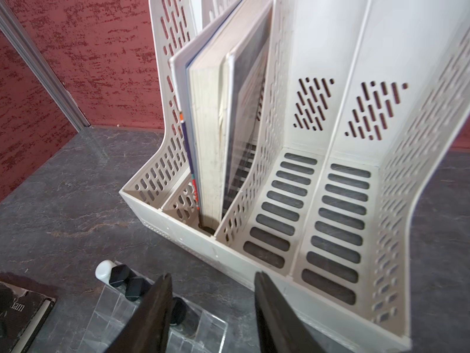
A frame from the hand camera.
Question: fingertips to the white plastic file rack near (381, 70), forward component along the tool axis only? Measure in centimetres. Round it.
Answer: Around 21 centimetres.

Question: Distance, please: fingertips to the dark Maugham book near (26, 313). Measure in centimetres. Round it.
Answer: Around 33 centimetres.

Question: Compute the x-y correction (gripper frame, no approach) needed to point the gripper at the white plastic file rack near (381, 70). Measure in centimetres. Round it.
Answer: 21 centimetres to the right, 8 centimetres up.

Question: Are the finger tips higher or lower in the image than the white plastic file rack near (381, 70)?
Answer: Lower.

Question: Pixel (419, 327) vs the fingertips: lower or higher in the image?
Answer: Lower.

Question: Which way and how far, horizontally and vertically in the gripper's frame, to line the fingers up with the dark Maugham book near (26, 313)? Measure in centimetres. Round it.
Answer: 25 centimetres to the left, 19 centimetres down.

